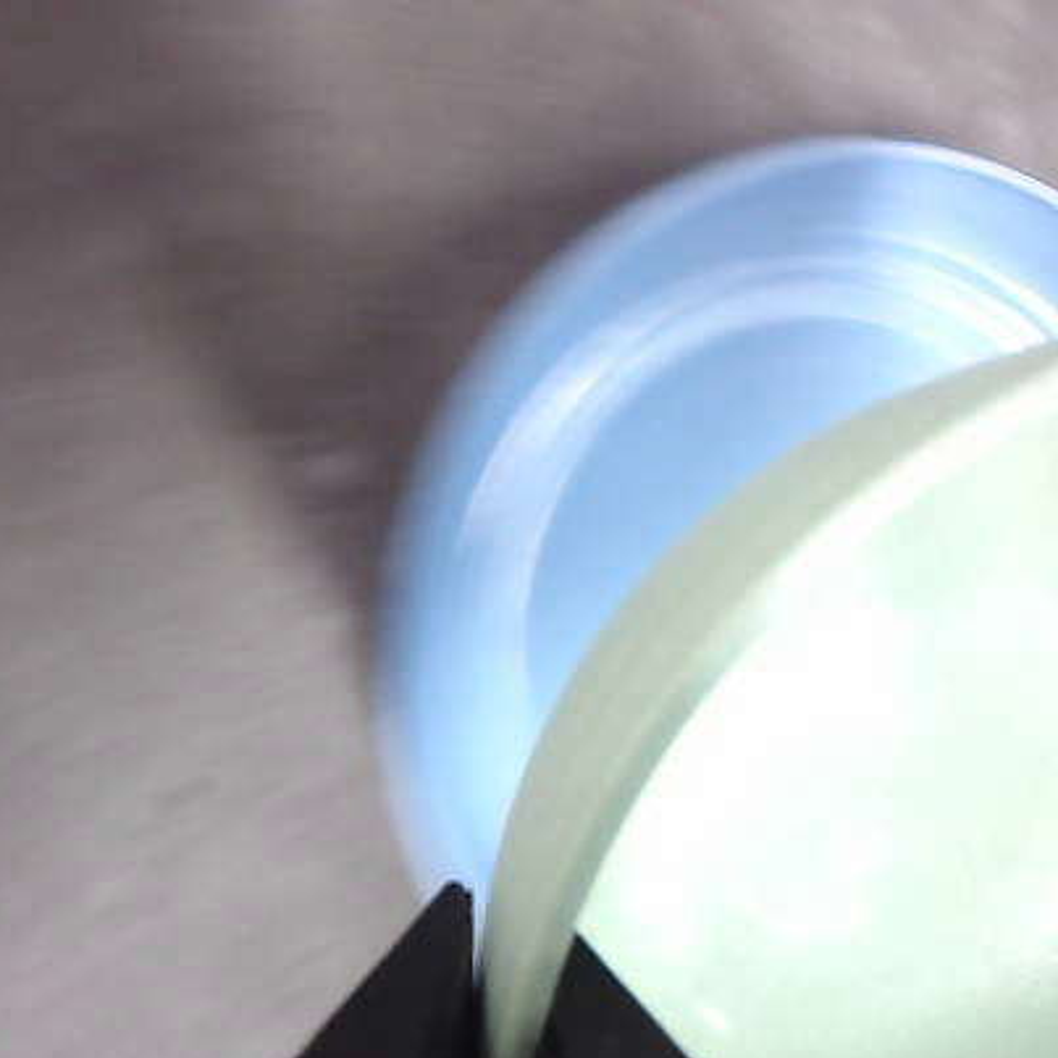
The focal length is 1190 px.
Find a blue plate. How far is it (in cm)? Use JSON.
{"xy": [783, 287], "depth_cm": 25.8}
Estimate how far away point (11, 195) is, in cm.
22.4
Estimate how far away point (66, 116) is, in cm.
22.5
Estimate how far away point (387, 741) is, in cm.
24.7
